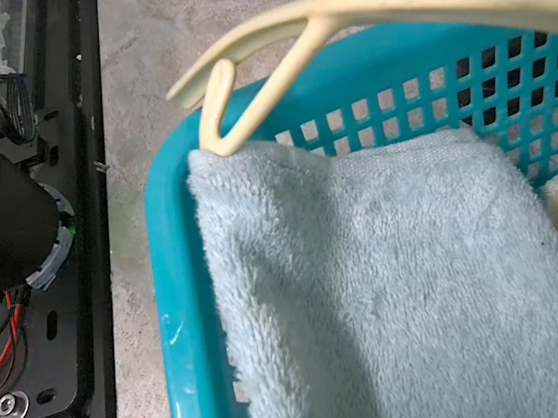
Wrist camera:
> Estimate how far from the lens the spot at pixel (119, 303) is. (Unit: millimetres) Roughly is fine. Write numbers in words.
two hundred eighty-six millimetres
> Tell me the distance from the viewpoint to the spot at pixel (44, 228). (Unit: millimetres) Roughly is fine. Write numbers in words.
two hundred seventy-eight millimetres
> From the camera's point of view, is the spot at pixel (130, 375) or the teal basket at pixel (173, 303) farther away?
the spot at pixel (130, 375)
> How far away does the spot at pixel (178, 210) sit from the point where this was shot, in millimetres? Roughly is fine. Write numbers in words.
one hundred seventy-two millimetres
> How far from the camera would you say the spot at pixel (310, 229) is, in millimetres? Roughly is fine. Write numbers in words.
one hundred sixty-nine millimetres
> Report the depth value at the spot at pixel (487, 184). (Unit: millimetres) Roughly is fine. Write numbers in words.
one hundred eighty-six millimetres
